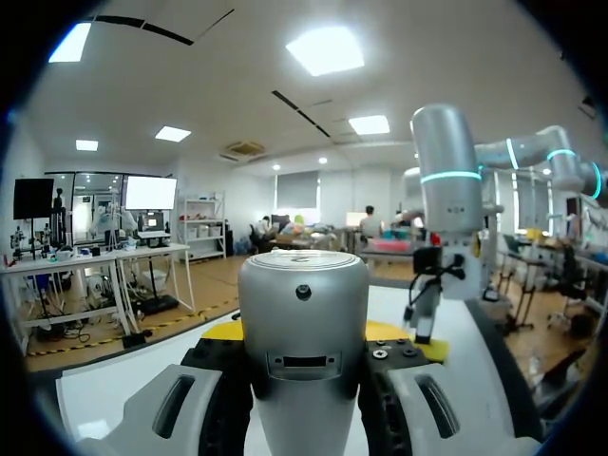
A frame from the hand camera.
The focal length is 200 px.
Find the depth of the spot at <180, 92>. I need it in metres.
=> Roughly 1.687 metres.
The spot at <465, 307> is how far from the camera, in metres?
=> It's roughly 0.433 metres from the lens.
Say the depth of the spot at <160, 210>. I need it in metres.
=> Its depth is about 1.796 metres.
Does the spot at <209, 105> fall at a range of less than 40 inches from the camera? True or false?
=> False.
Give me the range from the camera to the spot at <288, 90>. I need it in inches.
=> Close to 81.2 inches.
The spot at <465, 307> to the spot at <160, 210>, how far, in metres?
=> That's roughly 2.571 metres.
